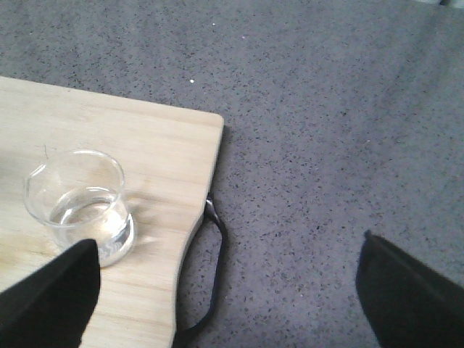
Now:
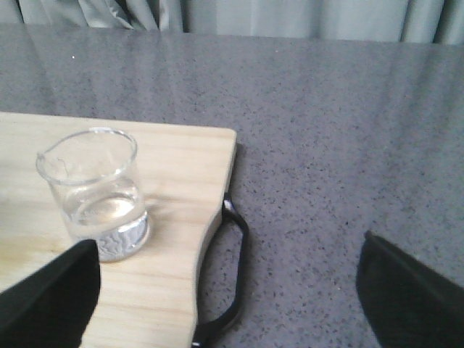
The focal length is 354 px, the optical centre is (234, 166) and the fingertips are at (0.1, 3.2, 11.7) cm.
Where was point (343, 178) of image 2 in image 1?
[322, 176]
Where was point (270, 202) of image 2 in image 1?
[250, 200]
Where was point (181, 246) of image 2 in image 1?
[164, 255]
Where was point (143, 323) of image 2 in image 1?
[127, 334]
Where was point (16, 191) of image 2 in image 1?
out of view
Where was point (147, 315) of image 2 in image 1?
[131, 326]
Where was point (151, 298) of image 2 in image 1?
[134, 309]
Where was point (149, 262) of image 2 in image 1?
[133, 270]
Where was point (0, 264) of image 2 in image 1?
out of view
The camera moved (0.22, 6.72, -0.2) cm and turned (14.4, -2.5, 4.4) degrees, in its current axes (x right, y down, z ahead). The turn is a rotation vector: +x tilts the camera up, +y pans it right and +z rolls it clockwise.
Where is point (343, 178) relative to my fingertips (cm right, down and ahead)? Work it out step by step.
Same point in image 1: (322, 176)
Lens distortion: small
Corrected for the turn = (322, 176) rotated by (-14.4, 2.5, -4.4) degrees = (346, 260)
Parallax in y = 260 − 178 = 82 px
Pixels from centre = 260 − 166 = 94 px
Depth = (focal length × move down − pixels from centre × move ahead) / parallax = (354 × 6.72 − 94 × (-0.2)) / 82 = (2378.88 − (-18.8)) / 82 = 2397.68 / 82 = 29.2 cm
Right of the camera = (x − centre x) × depth / focal length = (343 − 234) × 29.2 / 354 = 9.0 cm
Down from the camera = (y − centre y) × depth / focal length = (178 − 166) × 29.2 / 354 = 1.0 cm
Offset = (right, down, depth) − fingertips = (9.0, 1.0, 29.2) − (0.1, 3.2, 11.7) = (8.9, -2.2, 17.5) cm
Would the fingertips close on that exact spot? no
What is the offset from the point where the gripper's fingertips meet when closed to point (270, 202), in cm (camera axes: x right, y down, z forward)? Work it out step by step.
Same point in image 1: (250, 200)
Lens distortion: small
Corrected for the turn = (250, 200) rotated by (-14.4, 2.5, -4.4) degrees = (273, 292)
Parallax in y = 292 − 202 = 90 px
Pixels from centre = 292 − 166 = 126 px
Depth = (focal length × move down − pixels from centre × move ahead) / parallax = (354 × 6.72 − 126 × (-0.2)) / 90 = (2378.88 − (-25.2)) / 90 = 2404.08 / 90 = 26.7 cm
Right of the camera = (x − centre x) × depth / focal length = (270 − 234) × 26.7 / 354 = 2.7 cm
Down from the camera = (y − centre y) × depth / focal length = (202 − 166) × 26.7 / 354 = 2.7 cm
Offset = (right, down, depth) − fingertips = (2.7, 2.7, 26.7) − (0.1, 3.2, 11.7) = (2.6, -0.5, 15.0) cm
Would the fingertips close on that exact spot? no
